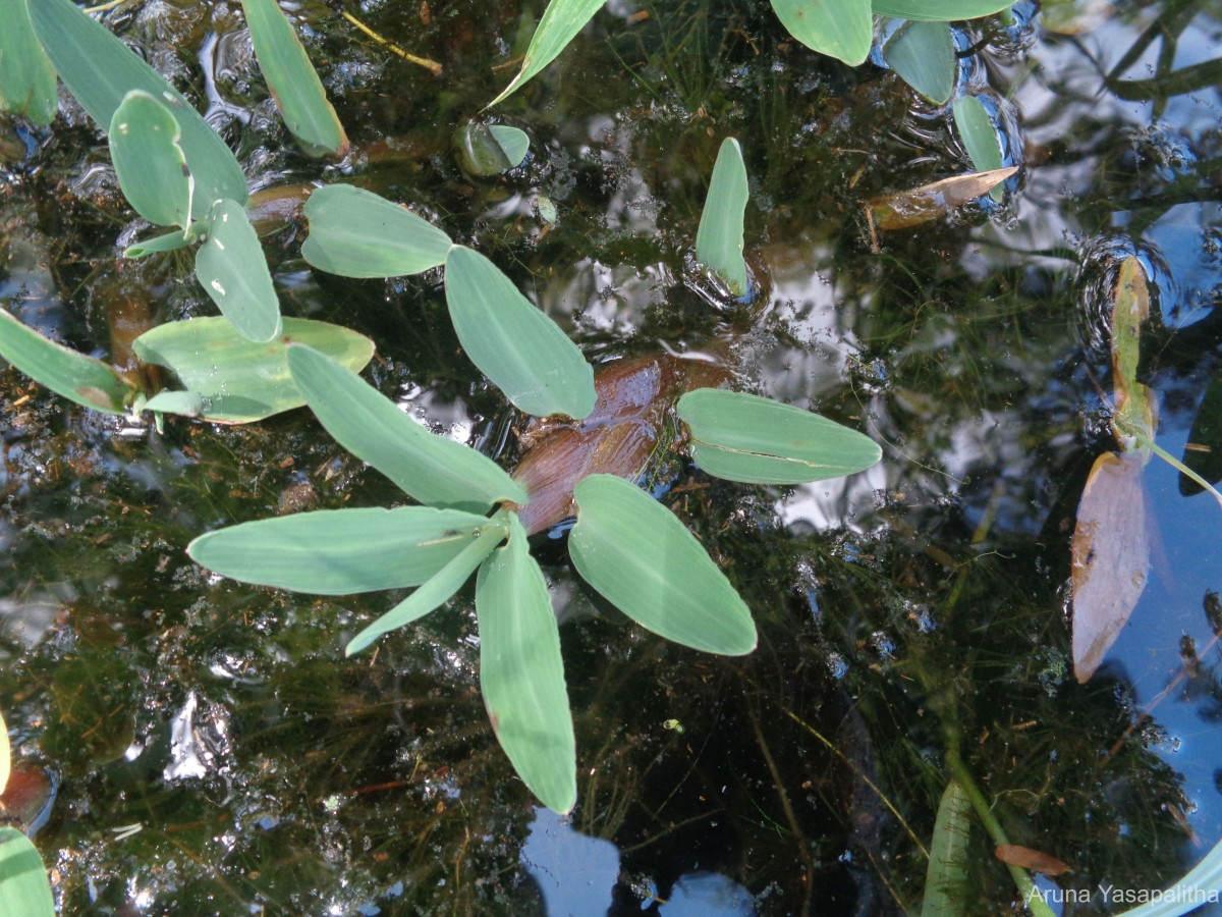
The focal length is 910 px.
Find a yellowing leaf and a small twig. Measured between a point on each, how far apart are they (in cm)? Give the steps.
Yellowing leaf: at (1107, 557), depth ≈ 25.1 cm
Small twig: at (392, 45), depth ≈ 26.3 cm
Offset in the image plane ≈ 24.7 cm
Depth offset = 26.3 − 25.1 = 1.2 cm
Distance = √(offset in the image plane² + depth offset²) = √(24.7² + 1.2²) = 24.7 cm
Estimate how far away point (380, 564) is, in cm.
19.4
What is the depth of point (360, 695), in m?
0.245
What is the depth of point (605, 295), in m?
0.257
